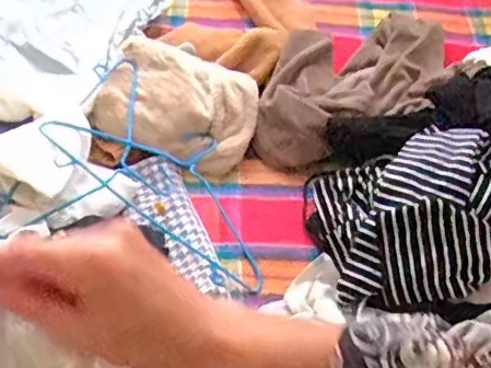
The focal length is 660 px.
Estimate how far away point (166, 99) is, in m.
1.162
